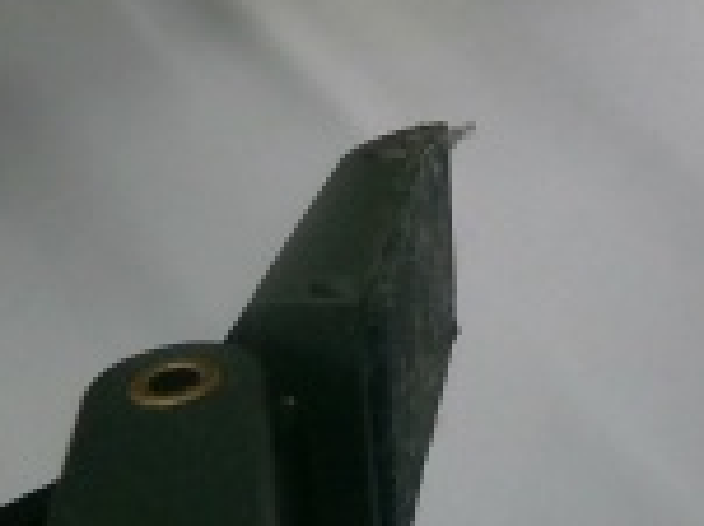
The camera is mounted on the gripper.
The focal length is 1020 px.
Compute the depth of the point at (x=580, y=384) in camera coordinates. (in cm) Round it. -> 19
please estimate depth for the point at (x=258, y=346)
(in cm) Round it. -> 8
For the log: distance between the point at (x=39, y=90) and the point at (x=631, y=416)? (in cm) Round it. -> 18
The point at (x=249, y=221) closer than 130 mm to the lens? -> no
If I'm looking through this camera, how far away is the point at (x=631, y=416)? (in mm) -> 187
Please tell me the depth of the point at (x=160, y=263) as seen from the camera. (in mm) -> 245
